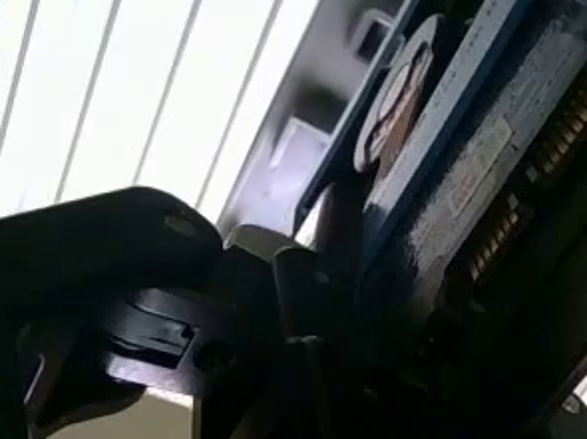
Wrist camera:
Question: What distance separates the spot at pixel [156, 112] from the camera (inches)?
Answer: 18.8

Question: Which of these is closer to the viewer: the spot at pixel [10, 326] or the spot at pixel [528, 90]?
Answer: spot at pixel [10, 326]

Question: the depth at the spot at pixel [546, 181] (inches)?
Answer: 3.9

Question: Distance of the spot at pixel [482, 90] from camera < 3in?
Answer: no

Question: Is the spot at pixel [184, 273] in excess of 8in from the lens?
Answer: no

